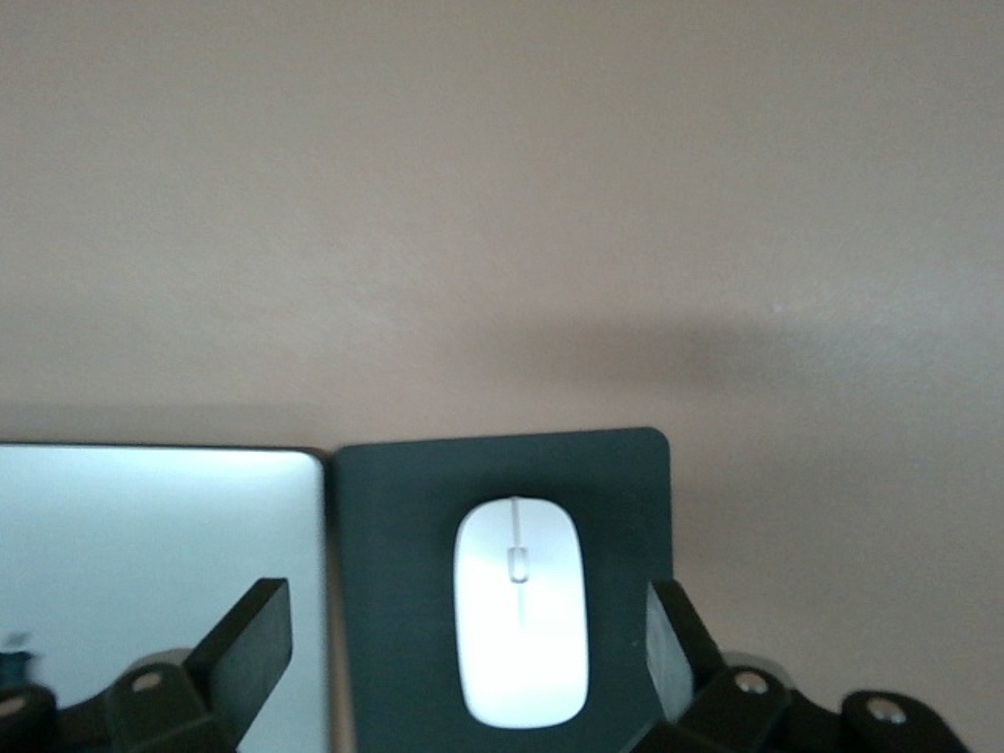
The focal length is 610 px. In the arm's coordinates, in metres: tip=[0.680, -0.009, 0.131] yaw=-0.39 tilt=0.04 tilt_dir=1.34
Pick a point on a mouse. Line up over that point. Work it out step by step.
Mouse: at (518, 552)
Spot straight below the gripper: (486, 505)
Offset right in the picture ≈ 0.014 m
Offset up in the picture ≈ -0.021 m
Picture right, in the arm's axes = (cos(yaw), sin(yaw)) = (cos(-0.39), sin(-0.39)) = (0.925, -0.380)
Picture up, in the arm's axes = (-sin(yaw), cos(yaw)) = (0.380, 0.925)
Move = offset right × picture right + offset up × picture up = 0.014 × (0.925, -0.380) + (-0.021) × (0.380, 0.925) = (0.005, -0.025) m
New position = tip + move = (0.680, -0.009) + (0.005, -0.025) = (0.685, -0.034) m
Length of the move = √(0.005² + (-0.025)²) = 0.025 m
Lined up before the move (within 0.02 m)? 0.025 ≥ 0.02, so no
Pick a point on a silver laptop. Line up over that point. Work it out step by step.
Silver laptop: at (130, 545)
Spot straight below the gripper: (486, 505)
Offset right in the picture ≈ -0.167 m
Offset up in the picture ≈ -0.016 m
Picture right, in the arm's axes = (cos(yaw), sin(yaw)) = (cos(-0.39), sin(-0.39)) = (0.925, -0.380)
Picture up, in the arm's axes = (-sin(yaw), cos(yaw)) = (0.380, 0.925)
Move = offset right × picture right + offset up × picture up = -0.167 × (0.925, -0.380) + (-0.016) × (0.380, 0.925) = (-0.161, 0.049) m
New position = tip + move = (0.680, -0.009) + (-0.161, 0.049) = (0.519, 0.040) m
Length of the move = √((-0.161)² + 0.049²) = 0.168 m
Lined up before the move (within 0.02 m)? 0.168 ≥ 0.02, so no
